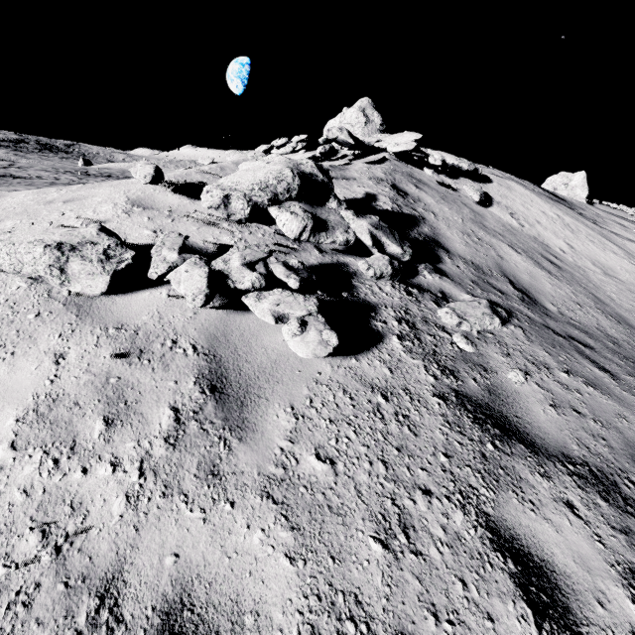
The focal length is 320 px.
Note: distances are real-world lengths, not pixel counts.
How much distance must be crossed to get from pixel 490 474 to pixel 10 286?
460 cm

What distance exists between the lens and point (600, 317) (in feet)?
20.4

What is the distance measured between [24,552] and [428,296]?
444 cm

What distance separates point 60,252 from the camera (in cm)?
290

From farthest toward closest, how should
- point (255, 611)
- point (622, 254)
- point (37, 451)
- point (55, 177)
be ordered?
point (55, 177) > point (622, 254) > point (37, 451) > point (255, 611)

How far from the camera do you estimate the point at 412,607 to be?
1723 mm

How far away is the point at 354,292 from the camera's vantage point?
162 inches

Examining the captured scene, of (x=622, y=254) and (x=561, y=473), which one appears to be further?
(x=622, y=254)

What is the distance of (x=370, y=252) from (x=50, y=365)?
4243 mm

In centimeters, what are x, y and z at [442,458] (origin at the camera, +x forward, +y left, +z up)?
(248, -97, -111)

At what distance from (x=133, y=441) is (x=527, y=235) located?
11343 millimetres

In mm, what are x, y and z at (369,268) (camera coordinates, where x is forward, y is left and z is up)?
(4223, -693, 653)

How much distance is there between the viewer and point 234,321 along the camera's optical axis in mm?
3154

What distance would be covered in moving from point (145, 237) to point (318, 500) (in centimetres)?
371

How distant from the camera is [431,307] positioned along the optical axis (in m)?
4.26

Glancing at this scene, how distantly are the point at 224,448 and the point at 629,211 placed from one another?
41.3 metres

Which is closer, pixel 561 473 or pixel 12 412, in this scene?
pixel 12 412

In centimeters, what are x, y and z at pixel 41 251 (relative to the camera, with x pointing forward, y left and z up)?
(285, 248, 59)

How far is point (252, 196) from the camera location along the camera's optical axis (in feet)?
12.9

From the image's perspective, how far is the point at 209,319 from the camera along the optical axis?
10.2 feet

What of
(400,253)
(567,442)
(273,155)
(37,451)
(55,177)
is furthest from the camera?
(55,177)

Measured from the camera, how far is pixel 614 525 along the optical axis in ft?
7.81
